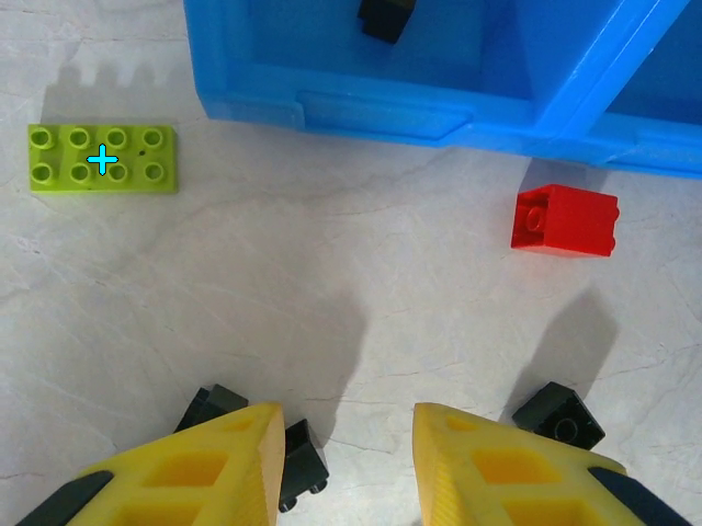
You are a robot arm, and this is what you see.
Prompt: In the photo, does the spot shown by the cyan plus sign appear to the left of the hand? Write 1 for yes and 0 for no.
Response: 1

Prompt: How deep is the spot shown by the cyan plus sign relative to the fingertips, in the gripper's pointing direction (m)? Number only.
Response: 0.133

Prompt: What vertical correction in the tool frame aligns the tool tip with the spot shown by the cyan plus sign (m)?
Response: up by 0.029

